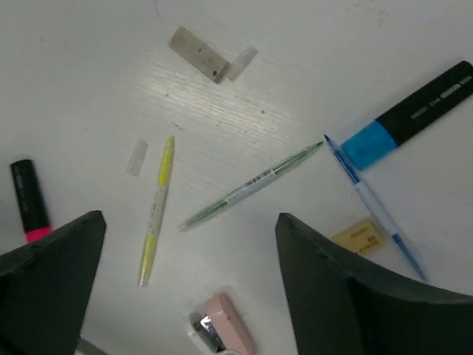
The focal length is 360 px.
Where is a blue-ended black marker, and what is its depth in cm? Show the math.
Position in the image: (435, 99)
Edges: (403, 100), (423, 128)
Apparent size = sqrt((423 - 403)**2 + (128 - 100)**2) = 34 px
Actual size ~ 2.5 cm
Depth = focal length * actual size / apparent size = 360 * 2.5 / 34 = 26.5 cm
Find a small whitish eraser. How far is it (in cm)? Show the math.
Position in the image: (195, 51)
Edges: (174, 34), (224, 74)
Apparent size = sqrt((224 - 174)**2 + (74 - 34)**2) = 64 px
Actual size ~ 5.6 cm
Depth = focal length * actual size / apparent size = 360 * 5.6 / 64 = 31.5 cm
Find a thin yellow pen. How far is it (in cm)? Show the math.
Position in the image: (156, 214)
Edges: (142, 287), (171, 136)
Apparent size = sqrt((171 - 142)**2 + (287 - 136)**2) = 154 px
Actual size ~ 14.6 cm
Depth = focal length * actual size / apparent size = 360 * 14.6 / 154 = 34.1 cm
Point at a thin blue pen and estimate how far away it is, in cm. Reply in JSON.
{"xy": [366, 194], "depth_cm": 28.4}
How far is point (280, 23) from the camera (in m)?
0.30
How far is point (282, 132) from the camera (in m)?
0.30
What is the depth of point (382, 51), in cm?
27.8
